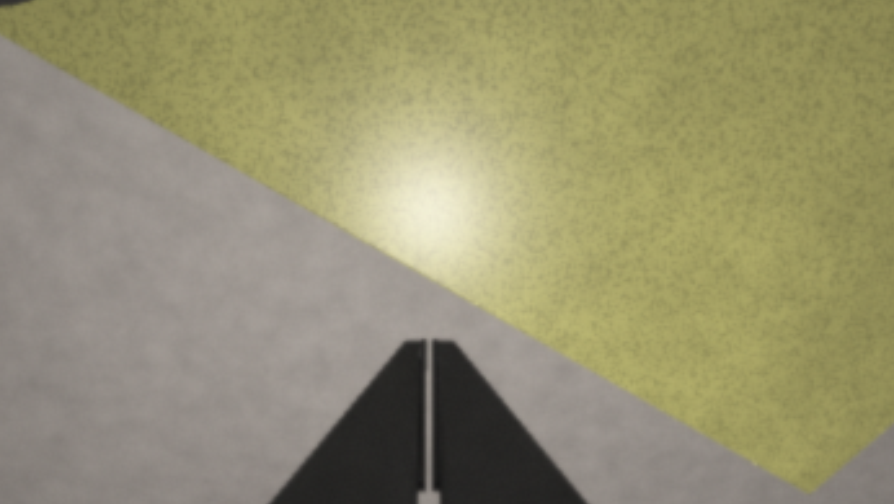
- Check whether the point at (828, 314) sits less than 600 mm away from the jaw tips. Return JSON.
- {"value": true}
